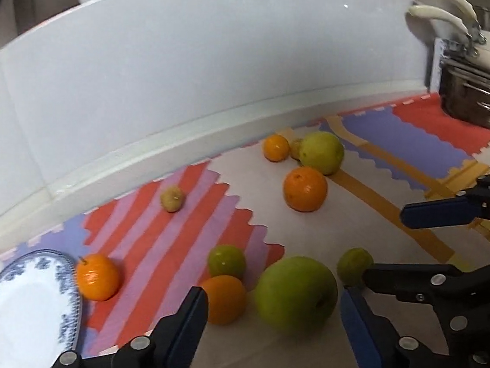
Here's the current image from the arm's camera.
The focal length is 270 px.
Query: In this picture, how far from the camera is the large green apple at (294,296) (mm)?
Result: Approximately 140 mm.
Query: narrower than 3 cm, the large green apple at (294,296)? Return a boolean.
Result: False
